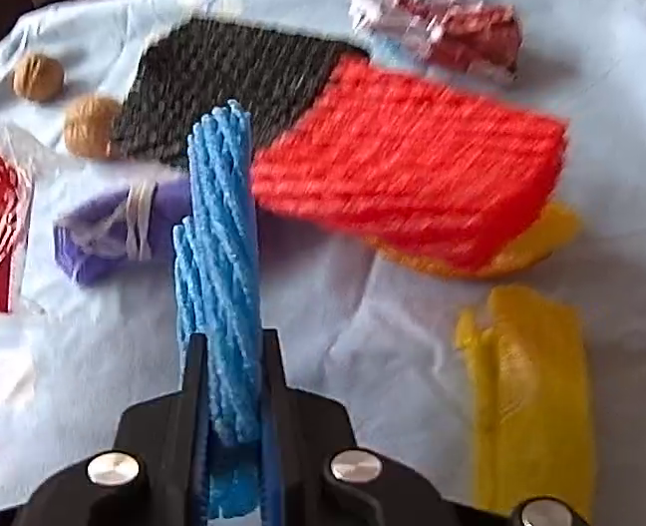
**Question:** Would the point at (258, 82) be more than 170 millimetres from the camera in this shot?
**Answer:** yes

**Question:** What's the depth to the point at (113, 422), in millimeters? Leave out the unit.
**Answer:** 212

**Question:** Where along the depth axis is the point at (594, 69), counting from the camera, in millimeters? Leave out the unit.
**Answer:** 283

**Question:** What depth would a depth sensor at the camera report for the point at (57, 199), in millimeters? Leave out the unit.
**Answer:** 300

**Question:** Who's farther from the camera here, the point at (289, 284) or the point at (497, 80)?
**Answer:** point at (497, 80)

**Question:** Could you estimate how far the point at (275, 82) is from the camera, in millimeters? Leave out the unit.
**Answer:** 238

